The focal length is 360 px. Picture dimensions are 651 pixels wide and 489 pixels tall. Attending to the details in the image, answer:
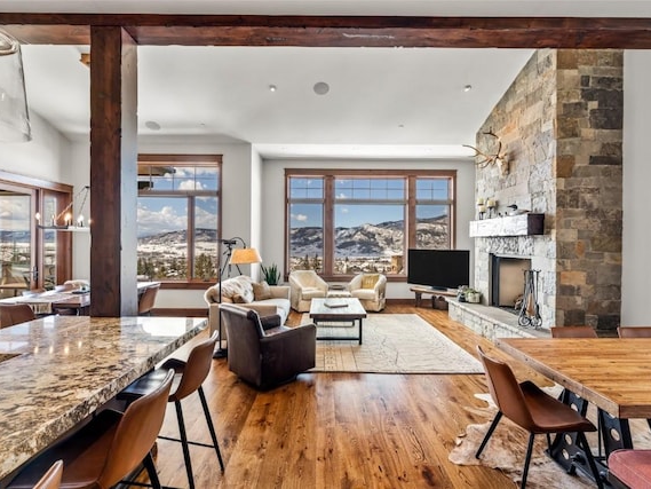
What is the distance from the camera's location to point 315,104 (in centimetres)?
580

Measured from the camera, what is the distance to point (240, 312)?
11.8ft

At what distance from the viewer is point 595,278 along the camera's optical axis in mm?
4402

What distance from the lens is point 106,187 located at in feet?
7.89

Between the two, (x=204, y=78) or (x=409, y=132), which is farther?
(x=409, y=132)

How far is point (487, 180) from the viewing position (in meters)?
6.31

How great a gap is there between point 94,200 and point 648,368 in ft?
11.1

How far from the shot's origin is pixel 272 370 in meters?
3.53

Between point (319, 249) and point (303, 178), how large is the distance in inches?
67.0

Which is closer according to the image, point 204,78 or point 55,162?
point 204,78

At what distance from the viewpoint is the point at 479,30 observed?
8.28 ft

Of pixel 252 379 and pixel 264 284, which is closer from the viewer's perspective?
pixel 252 379

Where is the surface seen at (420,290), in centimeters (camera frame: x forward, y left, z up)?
(780, -204, -99)

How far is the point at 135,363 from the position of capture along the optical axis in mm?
1474

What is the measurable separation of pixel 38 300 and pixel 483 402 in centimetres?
486

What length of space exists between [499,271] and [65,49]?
23.1ft

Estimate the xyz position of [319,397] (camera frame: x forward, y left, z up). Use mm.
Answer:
(3368, 53, -1425)

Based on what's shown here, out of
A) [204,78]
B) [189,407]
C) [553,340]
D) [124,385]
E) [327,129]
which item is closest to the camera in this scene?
[124,385]

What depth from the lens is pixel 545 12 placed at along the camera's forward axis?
246 centimetres

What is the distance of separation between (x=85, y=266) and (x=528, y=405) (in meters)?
7.61

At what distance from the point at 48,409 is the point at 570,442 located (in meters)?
2.86

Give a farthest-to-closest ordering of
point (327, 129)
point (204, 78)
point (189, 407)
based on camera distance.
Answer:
point (327, 129) → point (204, 78) → point (189, 407)

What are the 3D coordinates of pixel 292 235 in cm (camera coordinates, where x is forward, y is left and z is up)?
(849, 78, 21)
